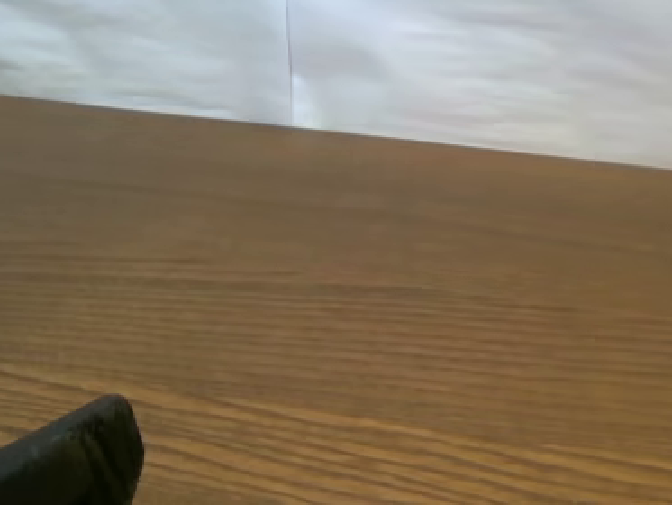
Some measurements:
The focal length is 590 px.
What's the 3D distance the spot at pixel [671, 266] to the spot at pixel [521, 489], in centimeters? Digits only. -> 24.9
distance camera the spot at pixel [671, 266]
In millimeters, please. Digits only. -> 422
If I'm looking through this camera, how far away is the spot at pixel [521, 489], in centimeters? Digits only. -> 27.3
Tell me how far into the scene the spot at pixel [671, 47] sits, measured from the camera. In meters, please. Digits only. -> 0.500
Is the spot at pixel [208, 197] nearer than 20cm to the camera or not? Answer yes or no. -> No
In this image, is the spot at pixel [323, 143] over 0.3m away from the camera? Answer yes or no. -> Yes
